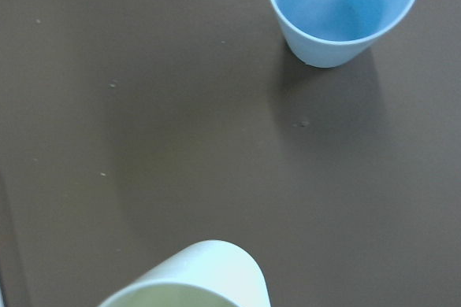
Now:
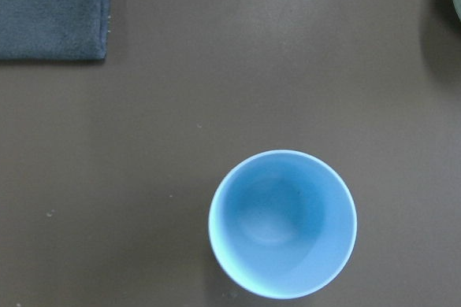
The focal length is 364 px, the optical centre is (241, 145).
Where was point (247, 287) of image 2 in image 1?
[320, 42]
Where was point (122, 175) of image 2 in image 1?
[173, 33]
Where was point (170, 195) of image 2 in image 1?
[223, 42]
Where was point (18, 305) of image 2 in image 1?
[101, 174]
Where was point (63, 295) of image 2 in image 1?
[141, 157]
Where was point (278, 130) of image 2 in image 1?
out of view
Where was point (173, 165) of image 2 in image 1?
[220, 13]
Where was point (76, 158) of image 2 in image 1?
[126, 28]
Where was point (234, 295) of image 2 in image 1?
[306, 124]
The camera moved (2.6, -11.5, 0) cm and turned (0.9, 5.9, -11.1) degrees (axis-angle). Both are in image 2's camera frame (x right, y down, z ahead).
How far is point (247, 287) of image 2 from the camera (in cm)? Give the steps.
Same point in image 1: (320, 42)
Lens distortion: small
Without the rotation = (320, 42) rotated by (-0.9, -5.9, 11.1) degrees = (299, 63)
Parallax in y = 63 - 287 = -224 px
Pixels from centre = 63 - 145 = -82 px
Depth = (focal length * move down - pixels from centre * move ahead) / parallax = (364 * (-11.5) - (-82) * 0) / (-224) = (-4186 - 0) / (-224) = -4186 / (-224) = 18.7 cm
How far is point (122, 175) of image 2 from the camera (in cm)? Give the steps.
Same point in image 1: (173, 33)
Lens distortion: small
Without the rotation = (173, 33) rotated by (-0.9, -5.9, 11.1) degrees = (157, 22)
Parallax in y = 22 - 175 = -153 px
Pixels from centre = 22 - 145 = -123 px
Depth = (focal length * move down - pixels from centre * move ahead) / parallax = (364 * (-11.5) - (-123) * 0) / (-153) = (-4186 - 0) / (-153) = -4186 / (-153) = 27.4 cm
